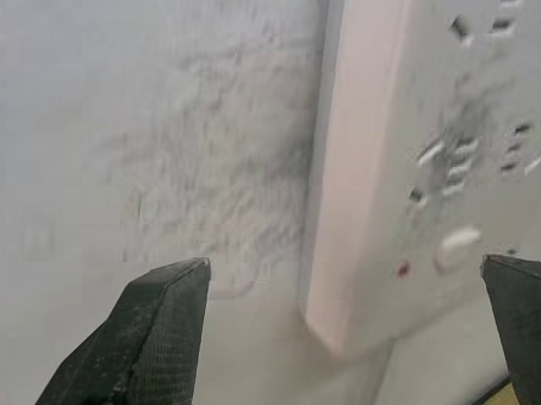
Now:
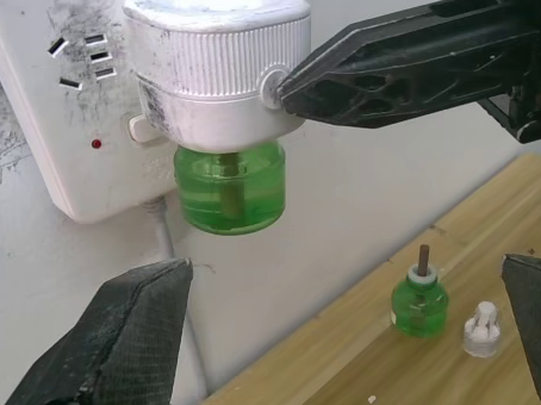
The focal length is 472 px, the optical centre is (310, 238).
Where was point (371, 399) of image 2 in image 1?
out of view
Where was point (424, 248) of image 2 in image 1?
out of view
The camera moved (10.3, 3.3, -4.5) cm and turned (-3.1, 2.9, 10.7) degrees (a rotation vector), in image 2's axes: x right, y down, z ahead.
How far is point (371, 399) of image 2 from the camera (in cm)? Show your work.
Match in image 1: out of view, so can't triangulate
Estimated depth ≈ 32.6 cm
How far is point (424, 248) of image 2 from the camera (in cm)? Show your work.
Match in image 1: out of view, so can't triangulate
Estimated depth ≈ 34.1 cm
